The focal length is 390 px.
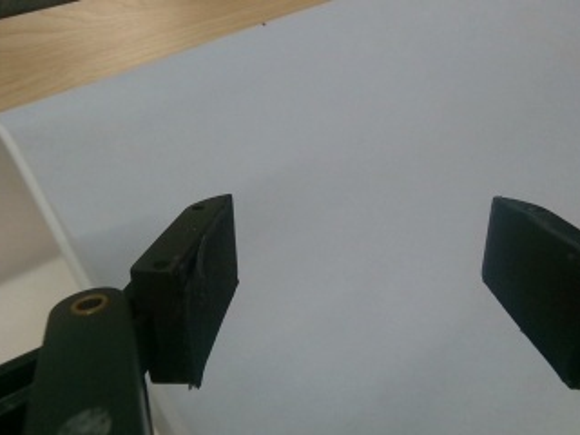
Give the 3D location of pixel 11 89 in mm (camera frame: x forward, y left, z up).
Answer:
(286, 192, 88)

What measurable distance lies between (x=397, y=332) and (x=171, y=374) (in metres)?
0.175

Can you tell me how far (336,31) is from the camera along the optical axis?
1.087ft

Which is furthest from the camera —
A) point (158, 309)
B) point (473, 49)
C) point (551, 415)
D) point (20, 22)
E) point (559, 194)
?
point (473, 49)

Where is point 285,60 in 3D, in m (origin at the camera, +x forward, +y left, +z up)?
(0.308, 0.003, 0.123)

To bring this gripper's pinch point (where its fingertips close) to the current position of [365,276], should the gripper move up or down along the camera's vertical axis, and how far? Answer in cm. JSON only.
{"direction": "down", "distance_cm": 3.4}

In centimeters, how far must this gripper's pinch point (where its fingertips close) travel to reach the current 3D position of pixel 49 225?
9.2

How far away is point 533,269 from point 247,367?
0.528 feet

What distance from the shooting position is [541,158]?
0.300 meters

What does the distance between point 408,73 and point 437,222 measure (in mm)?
138

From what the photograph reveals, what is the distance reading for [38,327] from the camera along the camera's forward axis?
20.5cm

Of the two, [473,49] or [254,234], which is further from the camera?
[473,49]

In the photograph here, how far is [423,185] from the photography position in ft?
0.894

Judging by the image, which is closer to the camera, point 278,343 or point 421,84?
point 278,343

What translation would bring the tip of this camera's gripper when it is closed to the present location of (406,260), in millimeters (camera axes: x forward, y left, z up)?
(134, -56, -25)

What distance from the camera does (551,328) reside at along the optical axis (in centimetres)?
7.6

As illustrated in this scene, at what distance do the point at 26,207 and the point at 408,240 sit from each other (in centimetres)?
20.7

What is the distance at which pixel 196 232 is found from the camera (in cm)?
8.3

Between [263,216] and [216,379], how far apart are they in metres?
0.096

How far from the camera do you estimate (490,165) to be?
289 millimetres

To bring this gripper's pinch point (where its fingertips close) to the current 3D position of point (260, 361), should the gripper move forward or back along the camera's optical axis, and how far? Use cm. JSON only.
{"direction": "forward", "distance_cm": 9.9}

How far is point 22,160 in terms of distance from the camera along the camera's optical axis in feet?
0.434

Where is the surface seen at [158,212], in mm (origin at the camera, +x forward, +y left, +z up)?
(241, 78, 3)

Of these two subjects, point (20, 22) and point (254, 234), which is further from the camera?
point (20, 22)

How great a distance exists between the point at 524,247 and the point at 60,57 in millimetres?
337

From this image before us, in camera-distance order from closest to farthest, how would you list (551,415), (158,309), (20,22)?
(158,309), (551,415), (20,22)

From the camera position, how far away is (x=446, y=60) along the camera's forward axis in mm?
335
